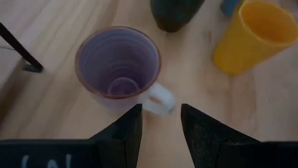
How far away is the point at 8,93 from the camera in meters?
0.225

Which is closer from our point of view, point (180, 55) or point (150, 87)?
point (150, 87)

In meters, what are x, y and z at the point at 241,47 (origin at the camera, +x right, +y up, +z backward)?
(0.137, 0.057, -0.225)

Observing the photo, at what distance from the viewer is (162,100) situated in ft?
0.537

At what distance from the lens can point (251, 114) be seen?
258 mm

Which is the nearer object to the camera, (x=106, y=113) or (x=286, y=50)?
(x=106, y=113)

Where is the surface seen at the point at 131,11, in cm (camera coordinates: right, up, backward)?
(-4.1, 15.8, -32.5)

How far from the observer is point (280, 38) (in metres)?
0.227

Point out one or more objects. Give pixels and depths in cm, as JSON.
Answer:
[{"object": "lilac mug", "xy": [118, 67], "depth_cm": 22.3}]

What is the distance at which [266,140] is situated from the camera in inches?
9.56

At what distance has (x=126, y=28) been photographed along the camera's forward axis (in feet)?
0.544

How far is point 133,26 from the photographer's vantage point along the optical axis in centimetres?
30.9

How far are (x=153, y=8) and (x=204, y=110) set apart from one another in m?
0.200

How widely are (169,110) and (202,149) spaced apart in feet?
0.320

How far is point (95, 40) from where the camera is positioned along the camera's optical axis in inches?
6.40

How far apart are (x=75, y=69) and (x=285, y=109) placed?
346 mm

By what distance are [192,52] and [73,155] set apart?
0.967ft

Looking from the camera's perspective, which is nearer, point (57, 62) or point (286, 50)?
point (57, 62)
